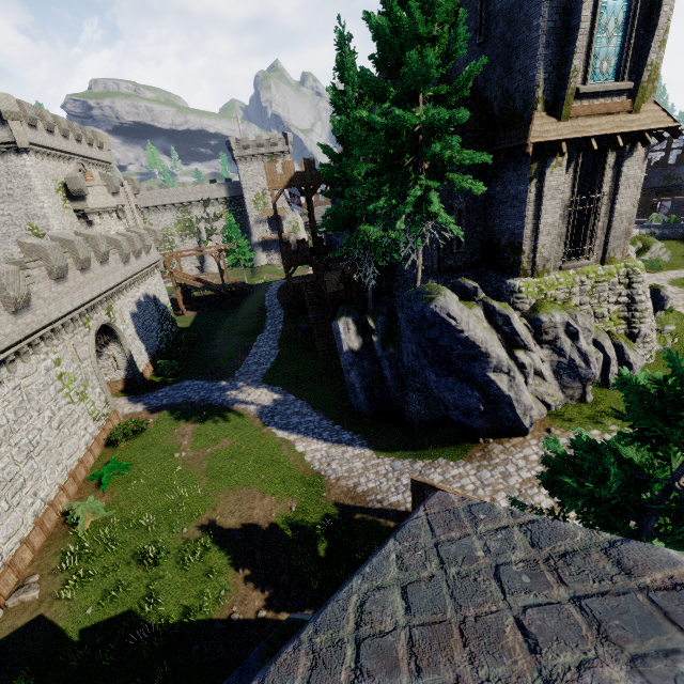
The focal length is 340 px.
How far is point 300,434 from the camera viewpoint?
20.5m

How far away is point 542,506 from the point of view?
1212 centimetres

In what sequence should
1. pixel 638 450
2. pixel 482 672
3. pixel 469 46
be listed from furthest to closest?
1. pixel 469 46
2. pixel 638 450
3. pixel 482 672

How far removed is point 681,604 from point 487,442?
51.2ft

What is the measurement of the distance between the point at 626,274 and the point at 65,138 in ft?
173

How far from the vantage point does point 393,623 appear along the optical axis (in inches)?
46.8

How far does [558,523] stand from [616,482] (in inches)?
250

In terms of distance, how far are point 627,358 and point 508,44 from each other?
14972 millimetres

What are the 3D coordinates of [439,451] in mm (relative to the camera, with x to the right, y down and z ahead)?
(4579, 5130, 16016)

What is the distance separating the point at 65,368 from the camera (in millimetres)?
19609

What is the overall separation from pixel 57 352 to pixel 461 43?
23475 millimetres

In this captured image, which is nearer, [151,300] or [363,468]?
[363,468]

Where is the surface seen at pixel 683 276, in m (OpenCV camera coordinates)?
(27.50, -5.29, 27.55)

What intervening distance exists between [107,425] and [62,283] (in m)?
9.22

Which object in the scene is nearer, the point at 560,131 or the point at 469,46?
the point at 560,131

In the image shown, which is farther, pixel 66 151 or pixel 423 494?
pixel 66 151

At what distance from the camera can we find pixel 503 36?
1431 centimetres

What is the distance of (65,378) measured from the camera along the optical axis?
1941 cm

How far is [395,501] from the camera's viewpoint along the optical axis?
14219 millimetres

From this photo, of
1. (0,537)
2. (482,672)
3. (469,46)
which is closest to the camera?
(482,672)

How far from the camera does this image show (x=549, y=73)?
43.4ft

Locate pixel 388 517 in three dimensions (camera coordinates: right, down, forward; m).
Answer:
(1.87, 7.08, 13.77)

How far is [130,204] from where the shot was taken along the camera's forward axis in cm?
4400
